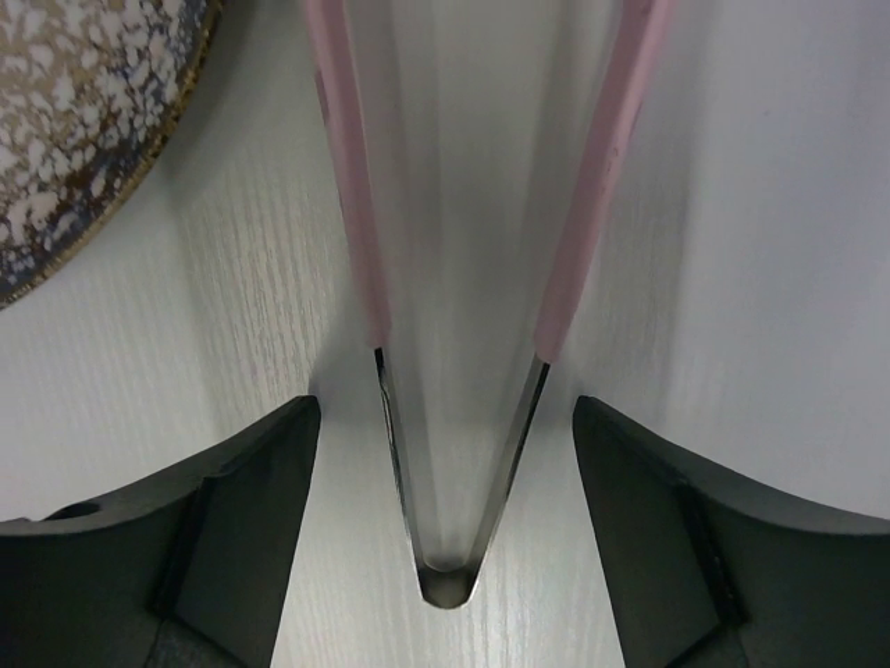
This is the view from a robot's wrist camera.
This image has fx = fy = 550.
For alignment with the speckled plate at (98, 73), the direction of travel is left.
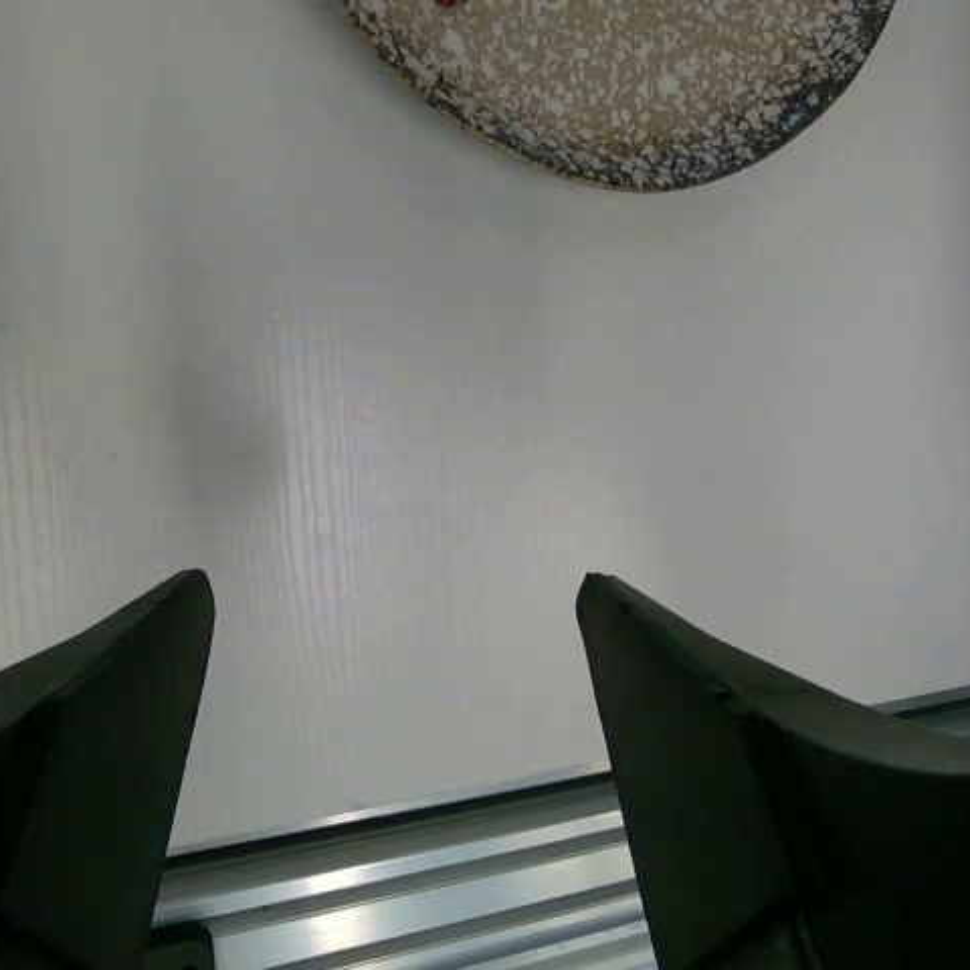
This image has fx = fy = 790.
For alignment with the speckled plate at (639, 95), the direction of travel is right.
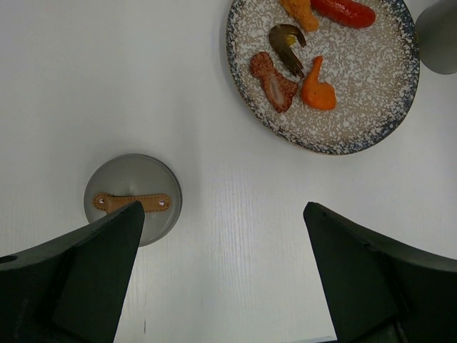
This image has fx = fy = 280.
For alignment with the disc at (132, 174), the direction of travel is left.
